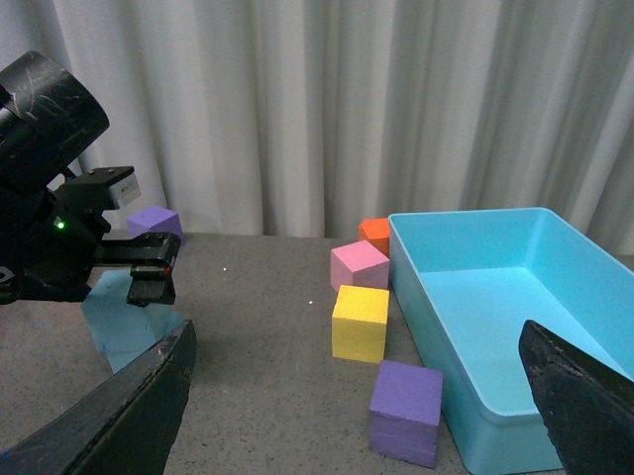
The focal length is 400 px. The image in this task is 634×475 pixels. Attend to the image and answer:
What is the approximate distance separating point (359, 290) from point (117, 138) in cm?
44.6

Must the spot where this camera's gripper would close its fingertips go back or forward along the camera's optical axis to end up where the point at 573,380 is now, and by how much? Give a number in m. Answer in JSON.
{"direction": "back", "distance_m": 0.019}

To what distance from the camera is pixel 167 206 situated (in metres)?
0.711

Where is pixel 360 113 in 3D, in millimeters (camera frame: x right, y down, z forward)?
(68, -207, 630)

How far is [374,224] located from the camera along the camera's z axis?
612 mm

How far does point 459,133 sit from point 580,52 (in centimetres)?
18.1

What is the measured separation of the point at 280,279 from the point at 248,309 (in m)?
0.077

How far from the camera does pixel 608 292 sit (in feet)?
1.488

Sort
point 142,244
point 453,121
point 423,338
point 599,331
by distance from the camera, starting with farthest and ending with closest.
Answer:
point 453,121 → point 599,331 → point 423,338 → point 142,244

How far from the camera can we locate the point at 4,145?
227 mm

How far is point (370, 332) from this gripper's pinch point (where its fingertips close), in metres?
0.336

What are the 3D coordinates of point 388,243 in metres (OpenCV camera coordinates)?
(0.104, 0.002, 0.579)

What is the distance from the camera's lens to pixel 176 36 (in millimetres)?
548

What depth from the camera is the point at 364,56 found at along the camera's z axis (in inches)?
23.00

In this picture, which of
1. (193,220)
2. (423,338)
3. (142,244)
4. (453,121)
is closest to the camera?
(142,244)

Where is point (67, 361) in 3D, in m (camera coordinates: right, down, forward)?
(-0.288, 0.138, 0.451)

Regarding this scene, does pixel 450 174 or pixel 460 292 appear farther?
pixel 450 174

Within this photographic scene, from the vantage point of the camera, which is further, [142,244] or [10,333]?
[10,333]

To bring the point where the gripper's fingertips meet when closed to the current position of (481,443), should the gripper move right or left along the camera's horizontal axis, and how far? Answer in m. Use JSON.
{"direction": "right", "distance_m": 0.122}

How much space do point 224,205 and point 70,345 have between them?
12.21 inches

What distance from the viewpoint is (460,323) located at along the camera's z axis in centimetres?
50.2

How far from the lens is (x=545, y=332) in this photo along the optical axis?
9.2cm

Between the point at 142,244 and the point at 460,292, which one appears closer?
the point at 142,244

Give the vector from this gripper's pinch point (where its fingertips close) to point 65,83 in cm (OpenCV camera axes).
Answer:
(-16.1, -11.9, 13.7)

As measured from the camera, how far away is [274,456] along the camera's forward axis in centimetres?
35.4

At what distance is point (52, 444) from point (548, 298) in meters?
0.602

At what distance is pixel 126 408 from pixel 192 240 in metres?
0.642
